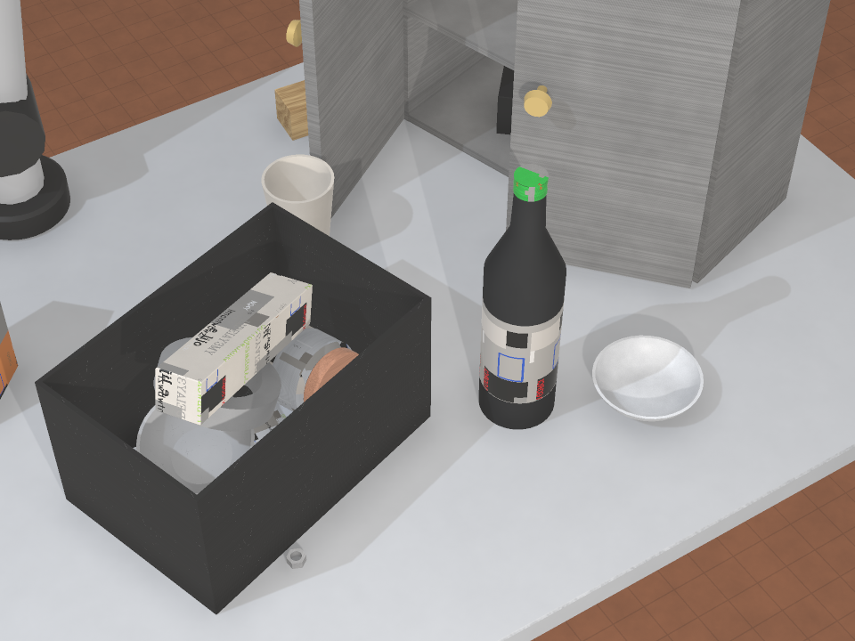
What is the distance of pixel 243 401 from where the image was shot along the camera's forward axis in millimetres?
1415

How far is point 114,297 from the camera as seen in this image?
1706mm

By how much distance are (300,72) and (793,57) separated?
0.631 meters

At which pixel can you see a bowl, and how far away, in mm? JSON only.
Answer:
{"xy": [647, 377], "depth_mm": 1626}

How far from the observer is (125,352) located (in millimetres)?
1478

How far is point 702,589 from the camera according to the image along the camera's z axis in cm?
244.7

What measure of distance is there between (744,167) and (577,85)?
0.219 metres

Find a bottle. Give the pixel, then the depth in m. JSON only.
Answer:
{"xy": [522, 312], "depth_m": 1.461}

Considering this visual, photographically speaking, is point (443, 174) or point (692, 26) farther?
point (443, 174)

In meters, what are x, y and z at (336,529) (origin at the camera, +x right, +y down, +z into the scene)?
(-0.085, 0.195, 1.503)

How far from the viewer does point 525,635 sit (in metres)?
1.440

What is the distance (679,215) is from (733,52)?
0.203 m

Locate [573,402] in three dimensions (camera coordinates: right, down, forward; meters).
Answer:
(0.145, 0.082, 1.608)

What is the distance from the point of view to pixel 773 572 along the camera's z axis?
97.20 inches

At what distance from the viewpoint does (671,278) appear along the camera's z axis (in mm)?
1709

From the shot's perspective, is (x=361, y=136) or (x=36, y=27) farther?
(x=36, y=27)

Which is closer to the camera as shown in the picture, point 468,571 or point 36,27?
point 468,571

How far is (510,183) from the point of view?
1675 millimetres

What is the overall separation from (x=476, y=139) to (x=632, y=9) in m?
0.416
